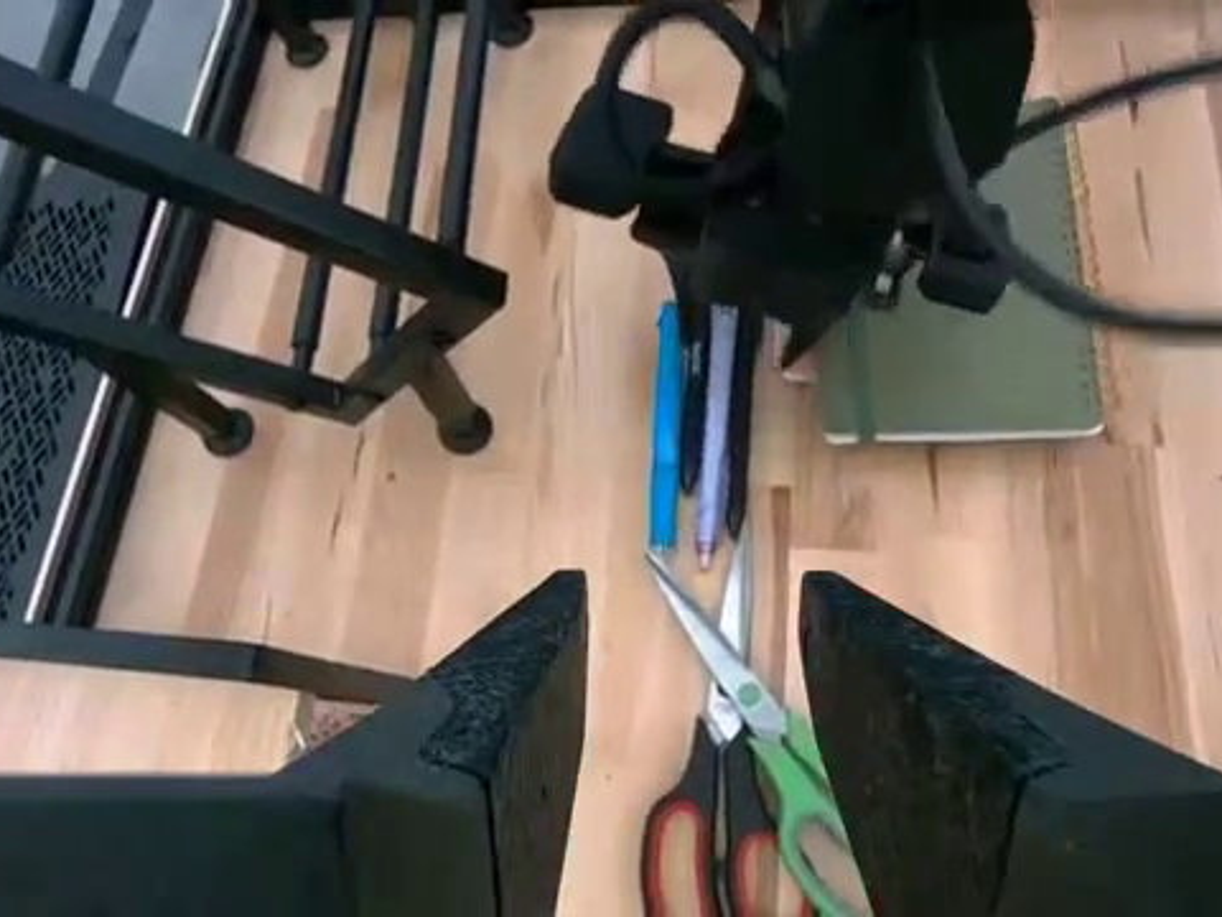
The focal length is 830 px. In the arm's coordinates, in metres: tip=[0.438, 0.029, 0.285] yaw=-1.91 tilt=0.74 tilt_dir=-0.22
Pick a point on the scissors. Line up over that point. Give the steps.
Scissors: at (780, 742)
Going straight down, the gripper lands at: (722, 742)
Error right in the picture ≈ 0.026 m
Error up in the picture ≈ -0.001 m
Picture right, in the arm's axes = (cos(yaw), sin(yaw)) = (cos(-1.91), sin(-1.91)) = (-0.333, -0.943)
Picture up, in the arm's axes = (-sin(yaw), cos(yaw)) = (0.943, -0.333)
Move = error right × picture right + error up × picture up = 0.026 × (-0.333, -0.943) + (-0.001) × (0.943, -0.333) = (-0.010, -0.024) m
Goal = tip + move = (0.438, 0.029) + (-0.010, -0.024) = (0.428, 0.005) m
Length of the move = √((-0.010)² + (-0.024)²) = 0.026 m
Lined up already (within 0.02 m)? 0.026 ≥ 0.02, so no
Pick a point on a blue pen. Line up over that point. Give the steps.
Blue pen: at (665, 385)
Going straight down, the gripper lands at: (722, 742)
Error right in the picture ≈ -0.021 m
Error up in the picture ≈ 0.175 m
Picture right, in the arm's axes = (cos(yaw), sin(yaw)) = (cos(-1.91), sin(-1.91)) = (-0.333, -0.943)
Picture up, in the arm's axes = (-sin(yaw), cos(yaw)) = (0.943, -0.333)
Move = error right × picture right + error up × picture up = -0.021 × (-0.333, -0.943) + 0.175 × (0.943, -0.333) = (0.172, -0.038) m
Goal = tip + move = (0.438, 0.029) + (0.172, -0.038) = (0.610, -0.009) m
Length of the move = √(0.172² + (-0.038)²) = 0.176 m
Lined up already (within 0.02 m)? 0.176 ≥ 0.02, so no
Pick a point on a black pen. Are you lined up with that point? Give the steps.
Black pen: at (747, 355)
Going straight down, the gripper lands at: (722, 742)
Error right in the picture ≈ 0.022 m
Error up in the picture ≈ 0.191 m
Picture right, in the arm's axes = (cos(yaw), sin(yaw)) = (cos(-1.91), sin(-1.91)) = (-0.333, -0.943)
Picture up, in the arm's axes = (-sin(yaw), cos(yaw)) = (0.943, -0.333)
Move = error right × picture right + error up × picture up = 0.022 × (-0.333, -0.943) + 0.191 × (0.943, -0.333) = (0.173, -0.084) m
Goal = tip + move = (0.438, 0.029) + (0.173, -0.084) = (0.611, -0.055) m
Length of the move = √(0.173² + (-0.084)²) = 0.192 m
Lined up (within 0.02 m)? 0.192 ≥ 0.02, so no
